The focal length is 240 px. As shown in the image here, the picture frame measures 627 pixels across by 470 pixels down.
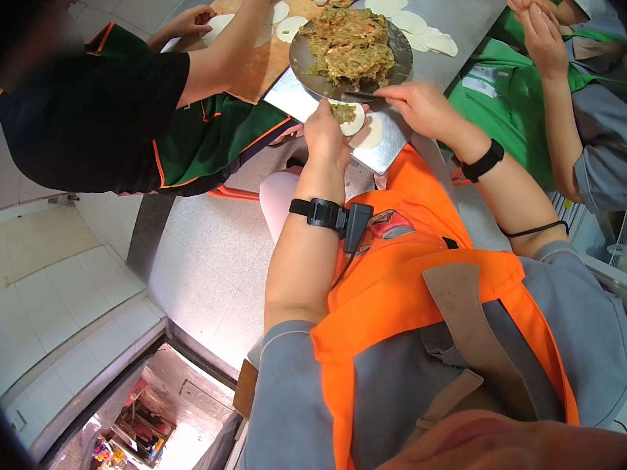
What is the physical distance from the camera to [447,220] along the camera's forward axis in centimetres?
46.8

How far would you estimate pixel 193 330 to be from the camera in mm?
1332

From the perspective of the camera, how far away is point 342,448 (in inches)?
5.03

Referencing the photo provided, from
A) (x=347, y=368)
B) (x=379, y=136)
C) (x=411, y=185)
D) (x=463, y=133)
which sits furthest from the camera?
(x=411, y=185)

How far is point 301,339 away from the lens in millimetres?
245

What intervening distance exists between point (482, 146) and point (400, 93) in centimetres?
14.6

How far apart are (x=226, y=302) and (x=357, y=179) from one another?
3.113 feet

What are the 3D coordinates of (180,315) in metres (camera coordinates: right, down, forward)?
(-0.876, 0.513, 1.331)

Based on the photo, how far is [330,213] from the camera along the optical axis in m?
0.317

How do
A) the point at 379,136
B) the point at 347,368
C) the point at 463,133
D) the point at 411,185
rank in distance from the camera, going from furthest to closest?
the point at 411,185 → the point at 379,136 → the point at 463,133 → the point at 347,368

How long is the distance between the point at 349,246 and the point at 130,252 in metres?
1.648

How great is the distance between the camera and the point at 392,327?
0.205 meters

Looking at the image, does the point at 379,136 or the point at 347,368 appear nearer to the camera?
the point at 347,368

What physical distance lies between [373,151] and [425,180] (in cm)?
15.8

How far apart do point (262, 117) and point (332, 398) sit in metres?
0.524

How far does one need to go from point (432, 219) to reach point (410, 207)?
0.192 ft

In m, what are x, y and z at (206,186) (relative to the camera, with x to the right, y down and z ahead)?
(-0.281, -0.128, 0.577)

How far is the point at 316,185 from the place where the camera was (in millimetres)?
319

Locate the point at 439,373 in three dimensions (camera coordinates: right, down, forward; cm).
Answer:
(9.9, 11.0, 14.9)

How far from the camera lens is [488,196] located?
0.280m

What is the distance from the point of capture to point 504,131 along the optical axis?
36.9 centimetres

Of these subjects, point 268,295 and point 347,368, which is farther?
point 268,295

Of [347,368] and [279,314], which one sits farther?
[279,314]
